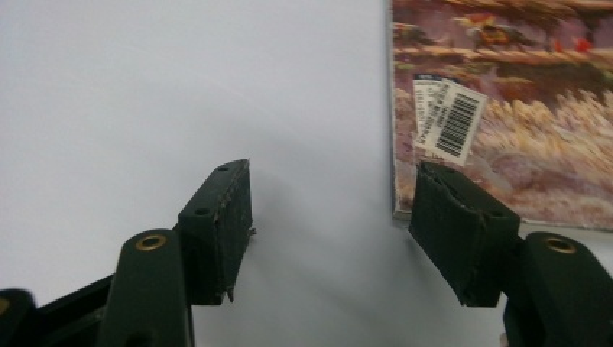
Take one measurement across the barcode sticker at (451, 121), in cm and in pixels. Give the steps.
Real size ≈ 2.0 cm
Edge pixels: (428, 112), (475, 131)
Size in pixels = √((475 − 428)² + (131 − 112)²) = 51 px
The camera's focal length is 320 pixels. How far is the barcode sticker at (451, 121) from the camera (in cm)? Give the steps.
Distance = focal length × real size ÷ size in pixels = 320 × 2.0 ÷ 51 = 12.5 cm
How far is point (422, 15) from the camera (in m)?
0.16
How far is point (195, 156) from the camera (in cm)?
12.2
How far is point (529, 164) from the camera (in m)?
0.12
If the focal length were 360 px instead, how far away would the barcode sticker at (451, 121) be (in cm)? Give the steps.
Distance = focal length × real size ÷ size in pixels = 360 × 2.0 ÷ 51 = 14.1 cm
